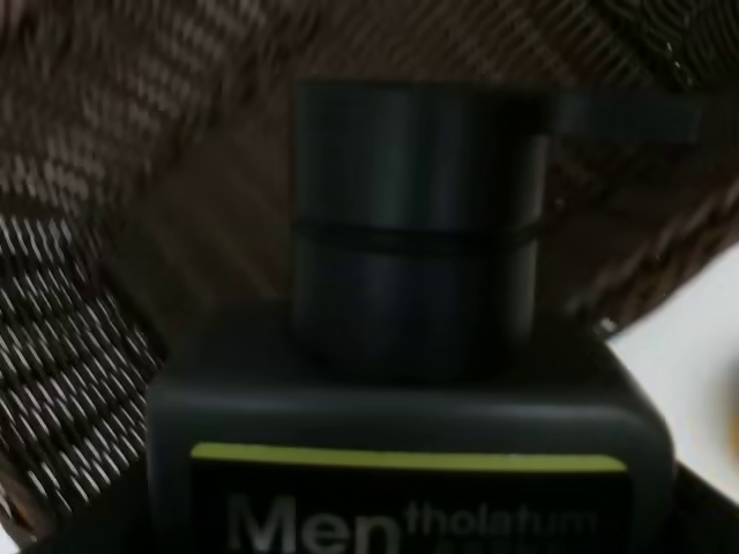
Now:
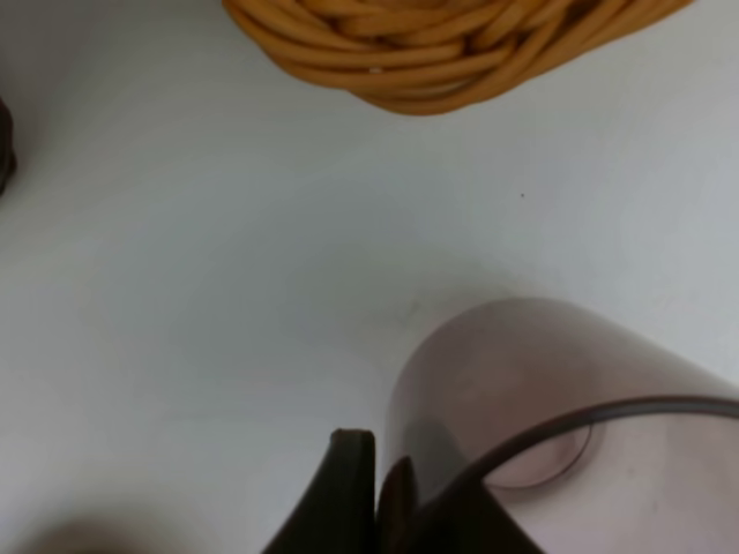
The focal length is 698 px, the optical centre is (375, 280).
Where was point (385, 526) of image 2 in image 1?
on the gripper
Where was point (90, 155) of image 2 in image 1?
out of view
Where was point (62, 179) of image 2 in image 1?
out of view
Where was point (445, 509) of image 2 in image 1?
on the gripper
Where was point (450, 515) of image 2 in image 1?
on the gripper
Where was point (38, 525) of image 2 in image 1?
out of view
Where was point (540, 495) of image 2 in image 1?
out of view
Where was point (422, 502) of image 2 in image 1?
on the gripper
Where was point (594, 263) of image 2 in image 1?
out of view
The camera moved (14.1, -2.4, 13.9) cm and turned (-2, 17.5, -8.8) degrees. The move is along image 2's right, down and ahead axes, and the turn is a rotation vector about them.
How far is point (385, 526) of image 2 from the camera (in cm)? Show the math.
In image 1: it moves with the camera, so can't triangulate
Depth by eye: about 9.8 cm
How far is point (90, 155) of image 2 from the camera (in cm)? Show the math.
In image 1: out of view, so can't triangulate
Depth by eye: about 14.9 cm
